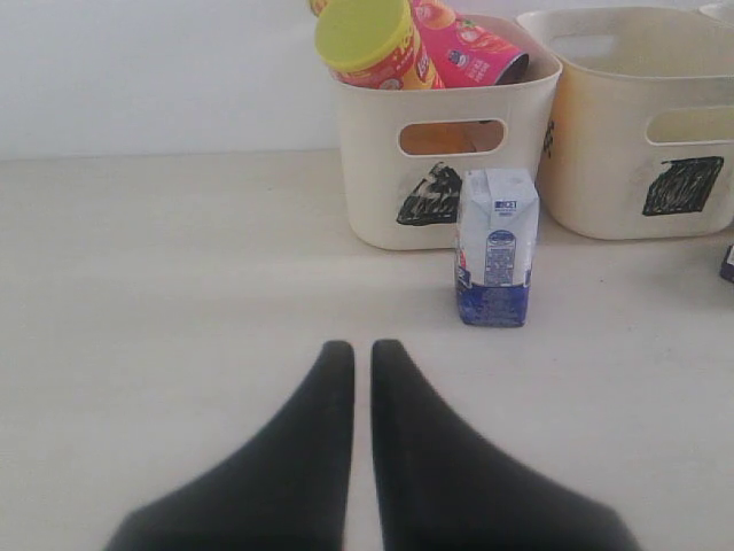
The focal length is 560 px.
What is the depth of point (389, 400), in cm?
9.0
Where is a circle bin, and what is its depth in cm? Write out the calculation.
Pixel: (401, 192)
Opposite edges: (346, 188), (556, 85)
Size in pixels = √((556 - 346)² + (188 - 85)²) = 234 px
Physical size ≈ 18.0 cm
Distance = focal length × physical size / size in pixels = 560 × 18.0 / 234 = 43.1 cm
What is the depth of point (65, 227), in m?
0.55
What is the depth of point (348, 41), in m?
0.39
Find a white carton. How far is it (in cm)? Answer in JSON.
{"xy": [498, 203], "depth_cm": 34.6}
